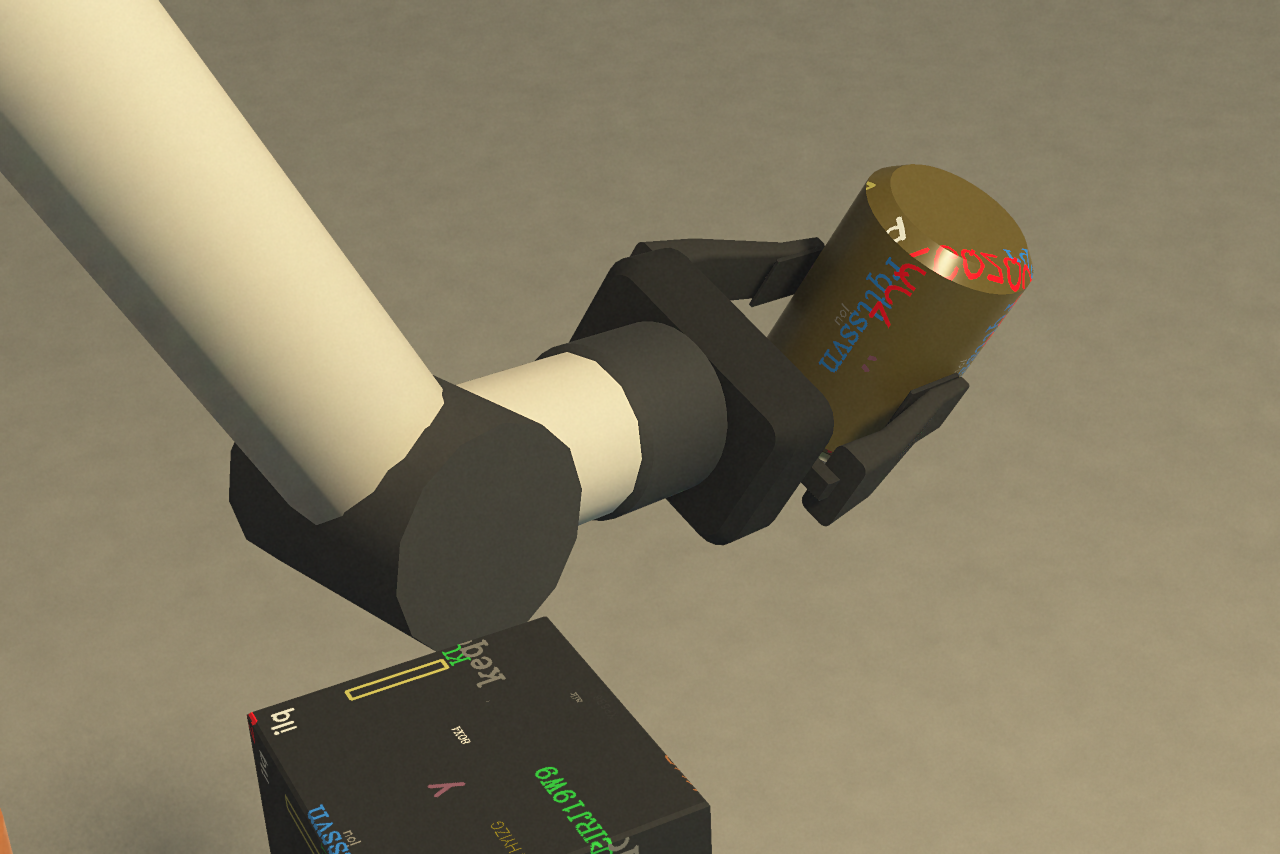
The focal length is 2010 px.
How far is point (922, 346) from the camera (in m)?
0.68
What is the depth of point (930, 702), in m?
1.74
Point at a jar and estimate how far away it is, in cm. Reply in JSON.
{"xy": [902, 294], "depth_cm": 66.7}
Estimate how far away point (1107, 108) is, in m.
2.96
